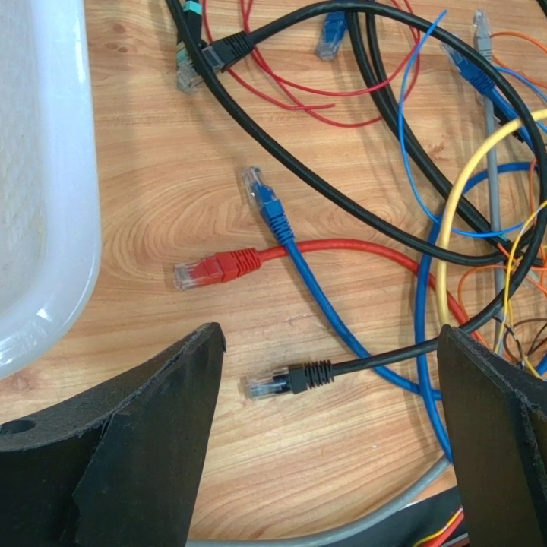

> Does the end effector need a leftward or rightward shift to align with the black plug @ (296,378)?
left
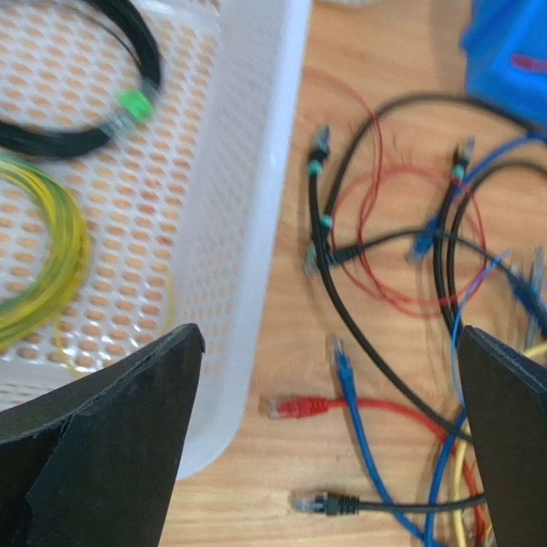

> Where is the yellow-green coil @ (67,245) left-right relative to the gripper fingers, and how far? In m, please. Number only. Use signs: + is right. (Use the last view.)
-0.161
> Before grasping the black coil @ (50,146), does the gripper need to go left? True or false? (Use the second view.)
True
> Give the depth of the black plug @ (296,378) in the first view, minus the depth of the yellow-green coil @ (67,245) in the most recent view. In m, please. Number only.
-0.052
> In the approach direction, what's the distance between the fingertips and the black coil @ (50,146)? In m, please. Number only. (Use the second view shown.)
0.179
